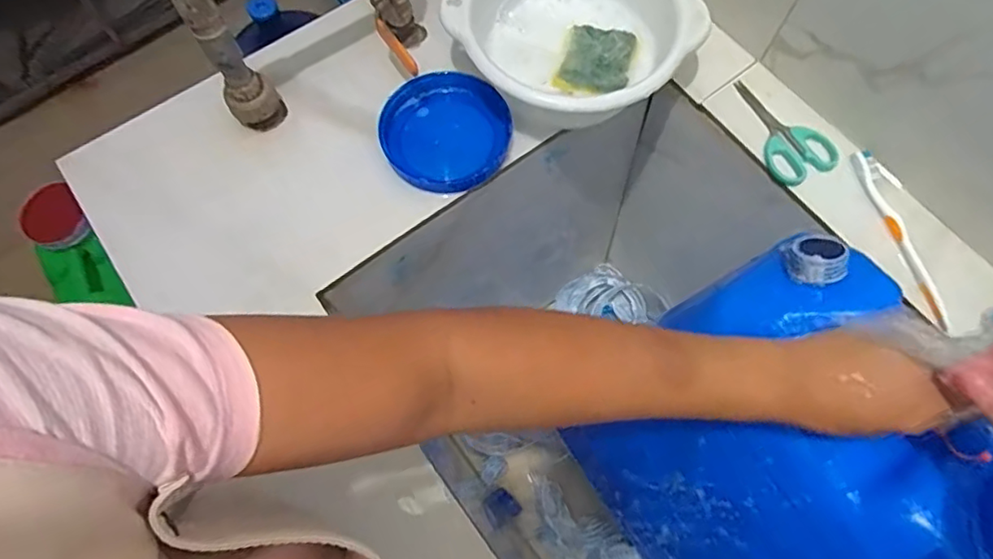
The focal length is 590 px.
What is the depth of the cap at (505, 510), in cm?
83.3
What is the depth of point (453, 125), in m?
0.561
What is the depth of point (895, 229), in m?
0.526
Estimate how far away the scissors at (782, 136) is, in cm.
58.1
